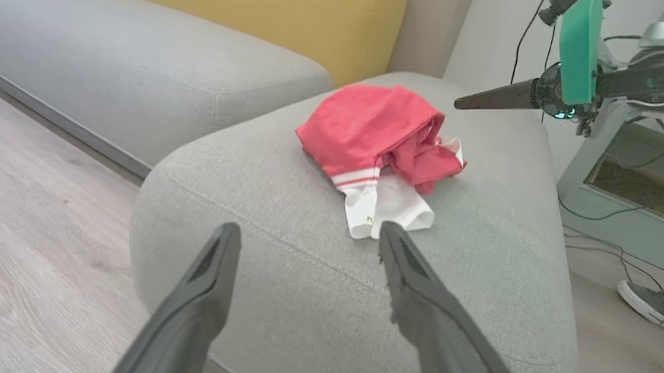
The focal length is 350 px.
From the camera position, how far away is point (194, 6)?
1324mm

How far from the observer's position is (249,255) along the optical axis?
0.38m

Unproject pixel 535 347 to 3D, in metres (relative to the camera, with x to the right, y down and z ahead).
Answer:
(0.192, 0.152, 0.333)

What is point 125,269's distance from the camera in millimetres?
682

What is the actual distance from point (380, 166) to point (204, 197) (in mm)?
208

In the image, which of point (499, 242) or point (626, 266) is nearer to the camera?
point (499, 242)

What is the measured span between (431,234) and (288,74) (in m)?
0.65

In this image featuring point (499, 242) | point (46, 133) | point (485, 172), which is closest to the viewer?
point (499, 242)

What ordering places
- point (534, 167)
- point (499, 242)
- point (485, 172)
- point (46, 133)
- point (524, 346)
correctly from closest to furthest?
point (524, 346)
point (499, 242)
point (485, 172)
point (534, 167)
point (46, 133)

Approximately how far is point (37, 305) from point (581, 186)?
5.115 feet

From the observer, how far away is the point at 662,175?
1169 mm

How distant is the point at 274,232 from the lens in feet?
1.24

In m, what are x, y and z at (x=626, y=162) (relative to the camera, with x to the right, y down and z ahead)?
(1.003, -0.081, 1.204)

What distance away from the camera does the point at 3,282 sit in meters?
0.59

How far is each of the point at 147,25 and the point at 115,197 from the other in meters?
0.48

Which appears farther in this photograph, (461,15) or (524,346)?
(461,15)

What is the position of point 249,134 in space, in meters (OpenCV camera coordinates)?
(-0.123, -0.078, 0.517)

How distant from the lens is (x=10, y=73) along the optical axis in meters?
1.00

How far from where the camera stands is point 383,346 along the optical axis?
33.5 cm

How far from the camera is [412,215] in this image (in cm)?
39.7

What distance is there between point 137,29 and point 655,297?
1.58 meters

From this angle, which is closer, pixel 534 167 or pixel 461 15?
pixel 534 167

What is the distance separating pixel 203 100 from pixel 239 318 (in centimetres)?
47.4
